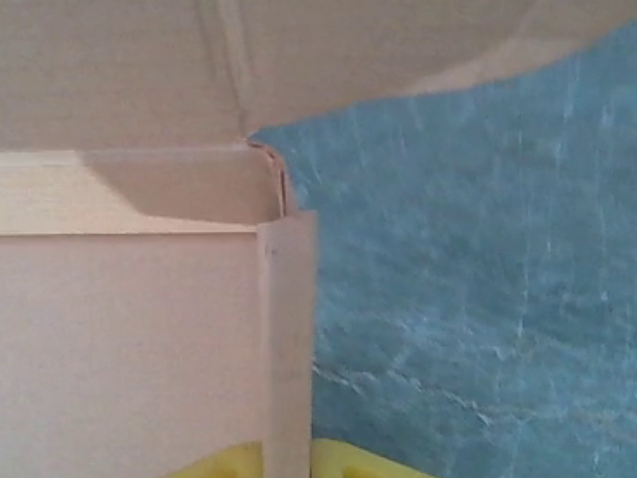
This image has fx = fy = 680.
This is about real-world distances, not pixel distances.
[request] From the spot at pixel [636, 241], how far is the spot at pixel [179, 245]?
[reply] Estimated: 6.6 in.
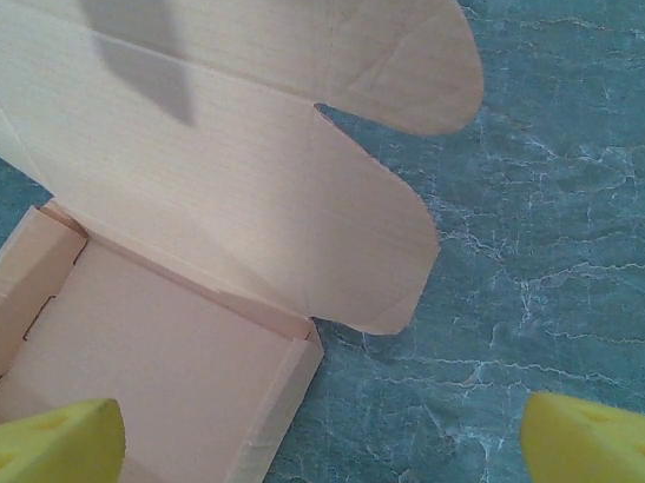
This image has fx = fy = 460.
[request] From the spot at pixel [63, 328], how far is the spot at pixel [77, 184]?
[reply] Estimated: 3.4 in.
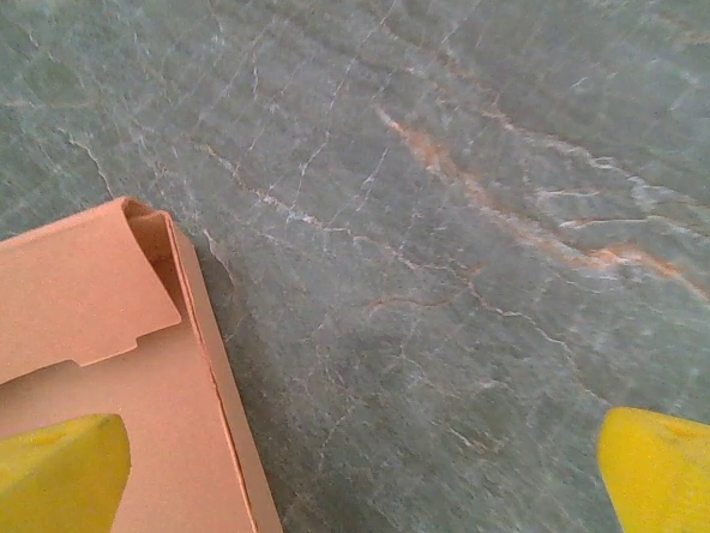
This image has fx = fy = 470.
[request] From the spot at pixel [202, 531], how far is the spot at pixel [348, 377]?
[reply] Estimated: 2.6 in.
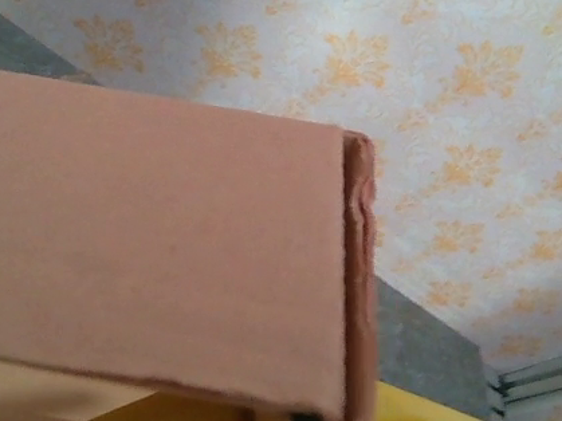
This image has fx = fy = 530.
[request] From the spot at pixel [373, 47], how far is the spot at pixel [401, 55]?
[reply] Estimated: 0.9 in.
